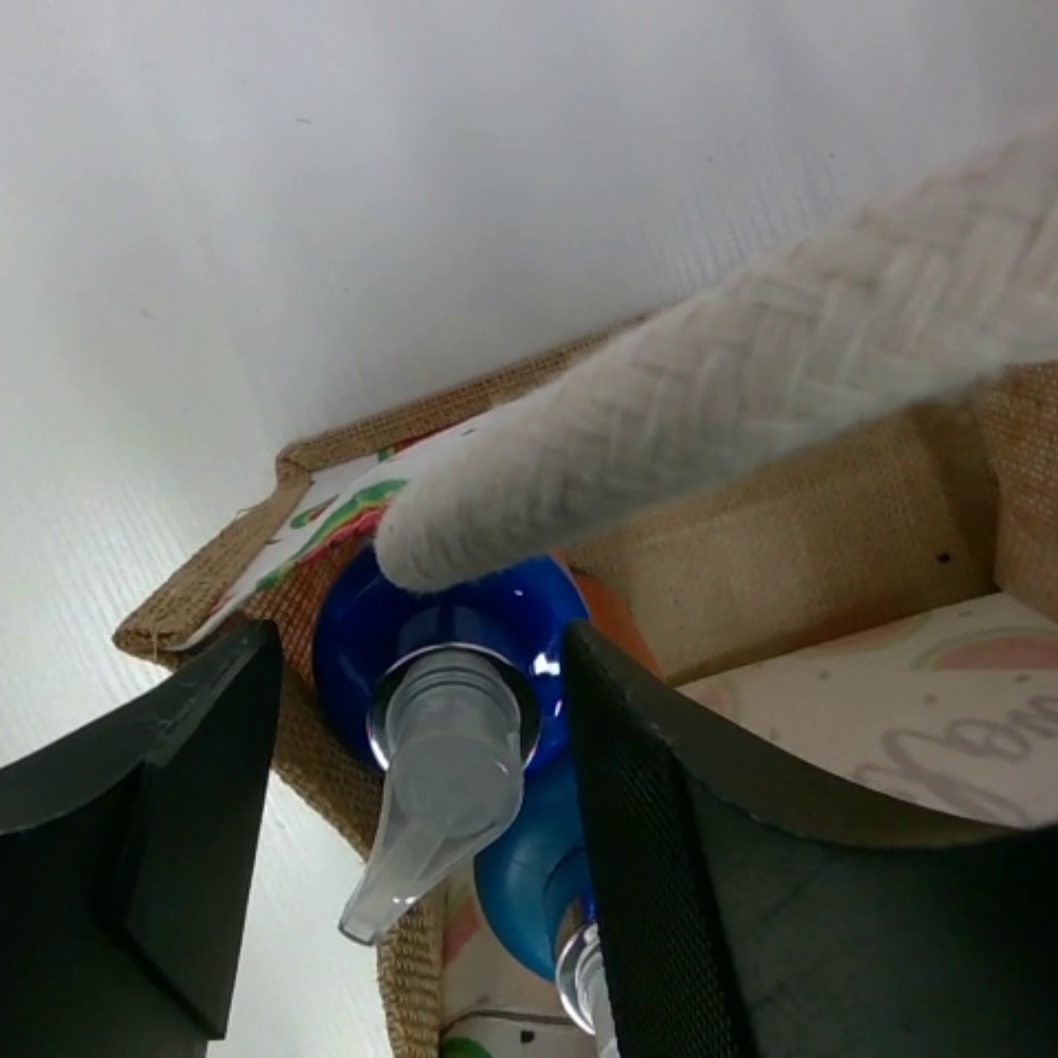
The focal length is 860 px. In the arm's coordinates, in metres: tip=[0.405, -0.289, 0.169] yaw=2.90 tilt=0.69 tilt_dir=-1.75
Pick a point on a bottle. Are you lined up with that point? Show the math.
Bottle: at (437, 684)
Where the gripper would land if lowered vertically: (413, 641)
Gap right in the picture ≈ 0.005 m
Gap up in the picture ≈ -0.002 m
Picture right, in the arm's axes = (cos(yaw), sin(yaw)) = (cos(2.90), sin(2.90)) = (-0.971, 0.239)
Picture up, in the arm's axes = (-sin(yaw), cos(yaw)) = (-0.239, -0.971)
Move = gap right × picture right + gap up × picture up = 0.005 × (-0.971, 0.239) + (-0.002) × (-0.239, -0.971) = (-0.004, 0.003) m
New position = tip + move = (0.405, -0.289) + (-0.004, 0.003) = (0.401, -0.286) m
Length of the move = √((-0.004)² + 0.003²) = 0.005 m
Lined up (within 0.02 m)? 0.005 < 0.02, so yes
